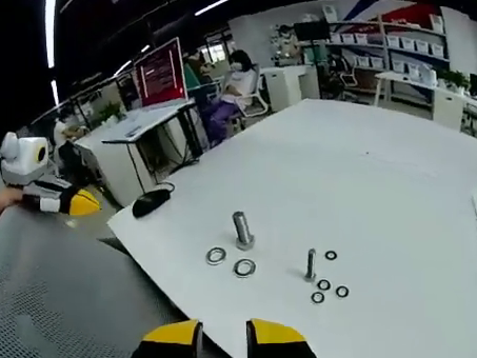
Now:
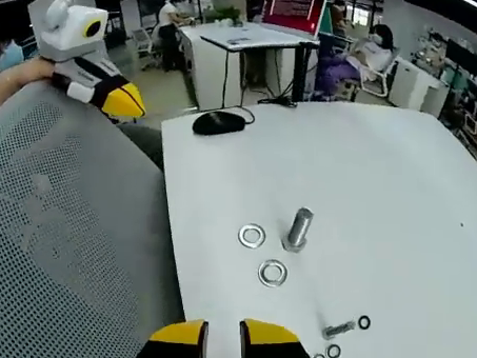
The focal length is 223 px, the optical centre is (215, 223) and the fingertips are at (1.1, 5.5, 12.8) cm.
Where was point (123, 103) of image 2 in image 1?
[84, 204]
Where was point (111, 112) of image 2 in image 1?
[76, 214]
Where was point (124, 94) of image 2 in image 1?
[82, 197]
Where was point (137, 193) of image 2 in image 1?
[118, 274]
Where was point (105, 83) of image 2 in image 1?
[65, 194]
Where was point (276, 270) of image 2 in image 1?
[245, 265]
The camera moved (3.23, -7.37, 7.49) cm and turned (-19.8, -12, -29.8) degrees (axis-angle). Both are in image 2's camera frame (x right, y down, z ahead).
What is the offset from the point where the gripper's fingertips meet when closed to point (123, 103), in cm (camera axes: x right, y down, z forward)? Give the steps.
In image 1: (84, 204)
Lens distortion: large, but it mostly cancels out here
Without the rotation = (84, 204) rotated by (19.8, 12, 29.8) degrees = (173, 73)
Shift in x = 173 - 123 = 50 px
Pixels from centre = 173 - 215 = -42 px
Depth = (focal length * move right - pixels from centre * move ahead) / shift = (223 * 3.23 - (-42) * 7.49) / 50 = (720.29 - (-314.58)) / 50 = 1034.87 / 50 = 20.7 cm
Right of the camera ≈ -10.3 cm
Down from the camera ≈ -13.3 cm
From the fingertips = (right, down, depth) - fingertips = (-10.3, -13.3, 20.7) - (1.1, 5.5, 12.8) = (-11.4, -18.8, 7.9) cm
Would the fingertips close on that exact spot? no
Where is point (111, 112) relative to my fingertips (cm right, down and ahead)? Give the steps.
In image 1: (76, 214)
Lens distortion: large, but it mostly cancels out here
Without the rotation = (76, 214) rotated by (19.8, 12, 29.8) degrees = (162, 80)
Shift in x = 162 - 111 = 51 px
Pixels from centre = 162 - 215 = -53 px
Depth = (focal length * move right - pixels from centre * move ahead) / shift = (223 * 3.23 - (-53) * 7.49) / 51 = (720.29 - (-396.97)) / 51 = 1117.26 / 51 = 21.9 cm
Right of the camera ≈ -12.4 cm
Down from the camera ≈ -13.2 cm
From the fingertips = (right, down, depth) - fingertips = (-12.4, -13.2, 21.9) - (1.1, 5.5, 12.8) = (-13.5, -18.7, 9.1) cm
Would the fingertips close on that exact spot? no
